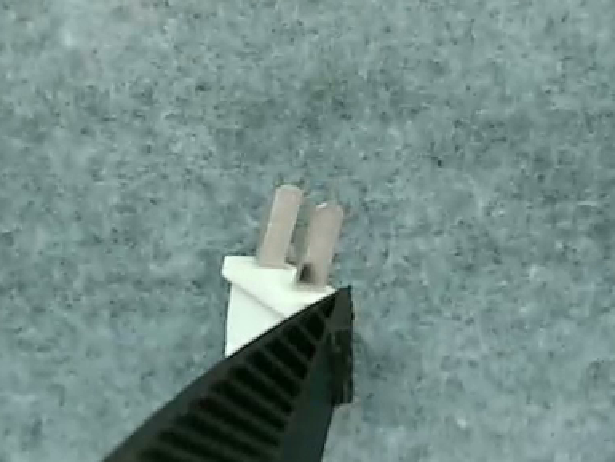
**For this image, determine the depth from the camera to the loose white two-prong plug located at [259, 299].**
about 5.0 inches

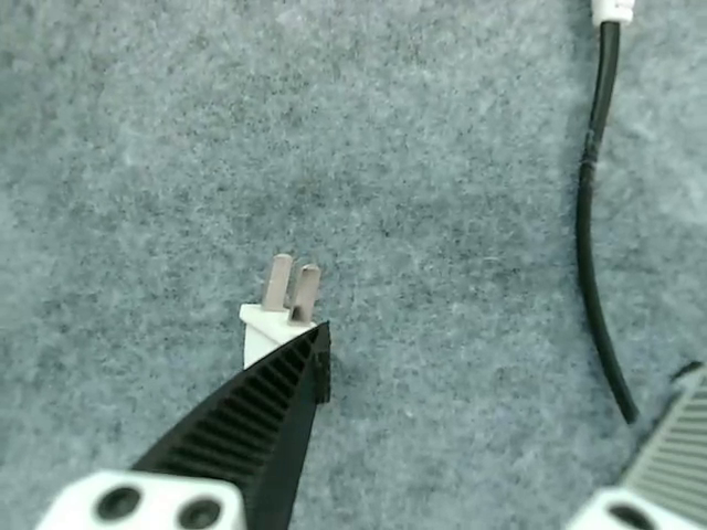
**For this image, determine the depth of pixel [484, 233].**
about 5.2 inches

